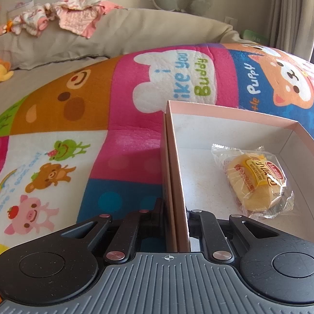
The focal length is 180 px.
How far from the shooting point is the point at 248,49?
0.30 metres

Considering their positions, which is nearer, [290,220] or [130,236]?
[130,236]

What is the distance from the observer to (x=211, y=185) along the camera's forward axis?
7.46 inches

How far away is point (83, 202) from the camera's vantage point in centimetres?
16.6

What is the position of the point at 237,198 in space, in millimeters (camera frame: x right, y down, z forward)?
(84, 43, 173)

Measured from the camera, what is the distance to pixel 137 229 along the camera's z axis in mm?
81

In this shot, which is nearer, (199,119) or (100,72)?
(199,119)

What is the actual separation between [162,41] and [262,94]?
68.3 centimetres

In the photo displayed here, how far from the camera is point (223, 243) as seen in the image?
0.07m

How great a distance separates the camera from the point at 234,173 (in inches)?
7.12

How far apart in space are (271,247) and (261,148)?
20.6 cm

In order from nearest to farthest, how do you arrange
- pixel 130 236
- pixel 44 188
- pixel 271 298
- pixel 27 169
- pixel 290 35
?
pixel 271 298, pixel 130 236, pixel 44 188, pixel 27 169, pixel 290 35

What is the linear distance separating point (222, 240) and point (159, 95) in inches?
9.07

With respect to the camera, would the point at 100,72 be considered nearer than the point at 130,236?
No

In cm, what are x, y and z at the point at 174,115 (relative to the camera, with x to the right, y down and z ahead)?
(1.9, -4.7, 20.0)

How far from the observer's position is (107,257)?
0.191 feet

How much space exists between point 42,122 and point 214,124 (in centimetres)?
26.0

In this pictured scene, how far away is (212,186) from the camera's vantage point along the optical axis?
0.620 ft

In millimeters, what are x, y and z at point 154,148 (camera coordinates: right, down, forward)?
(-4, -10, 231)

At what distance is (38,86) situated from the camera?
580 mm

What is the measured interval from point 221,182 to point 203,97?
0.13m

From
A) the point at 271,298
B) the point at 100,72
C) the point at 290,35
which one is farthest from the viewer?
the point at 290,35

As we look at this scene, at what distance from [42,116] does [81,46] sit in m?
0.74
